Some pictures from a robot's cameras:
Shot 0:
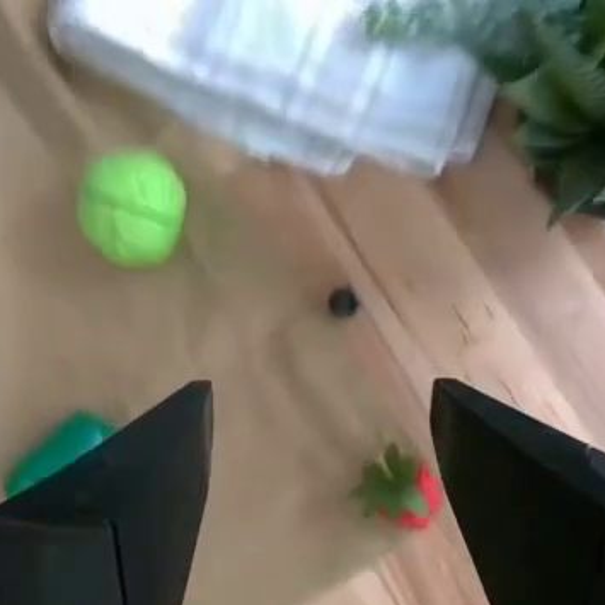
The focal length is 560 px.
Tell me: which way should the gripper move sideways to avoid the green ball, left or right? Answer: right
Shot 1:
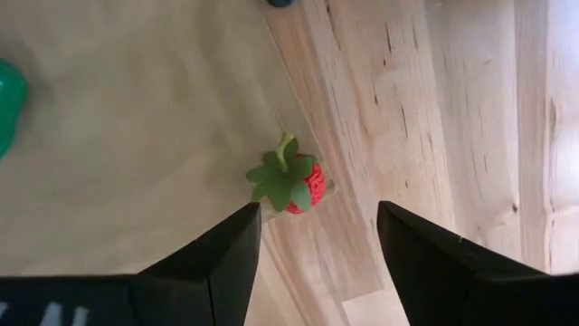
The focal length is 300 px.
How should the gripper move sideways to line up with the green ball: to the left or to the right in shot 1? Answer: left
